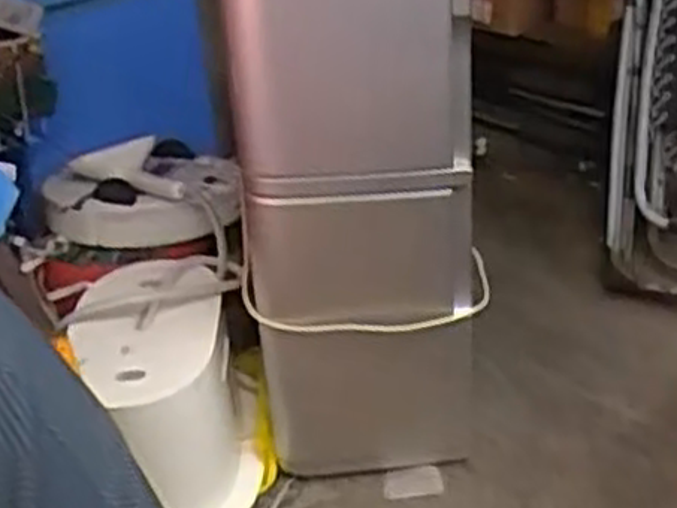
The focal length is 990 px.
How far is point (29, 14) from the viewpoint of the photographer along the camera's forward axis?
5.671 feet

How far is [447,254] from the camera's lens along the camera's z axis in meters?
1.50

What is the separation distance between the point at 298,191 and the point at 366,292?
201mm

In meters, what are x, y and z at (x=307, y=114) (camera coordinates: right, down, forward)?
(-0.040, -0.197, 1.436)

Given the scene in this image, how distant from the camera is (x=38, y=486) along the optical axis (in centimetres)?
16.8

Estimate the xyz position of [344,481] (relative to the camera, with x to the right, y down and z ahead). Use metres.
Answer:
(0.016, 0.393, 1.763)

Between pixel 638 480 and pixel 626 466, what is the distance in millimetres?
38

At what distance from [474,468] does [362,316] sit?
0.35m

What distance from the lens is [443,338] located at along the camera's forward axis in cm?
204.5

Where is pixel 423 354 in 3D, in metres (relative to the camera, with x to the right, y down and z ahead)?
(0.174, 0.205, 2.028)

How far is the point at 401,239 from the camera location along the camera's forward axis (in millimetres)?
1488

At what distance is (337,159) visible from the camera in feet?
4.76

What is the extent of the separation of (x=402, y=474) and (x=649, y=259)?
33.03 inches

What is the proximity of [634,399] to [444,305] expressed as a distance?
599mm

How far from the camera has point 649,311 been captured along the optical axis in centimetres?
213.4

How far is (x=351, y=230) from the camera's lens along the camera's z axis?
1.48 m

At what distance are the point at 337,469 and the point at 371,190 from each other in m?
0.56

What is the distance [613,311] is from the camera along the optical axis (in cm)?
217.7
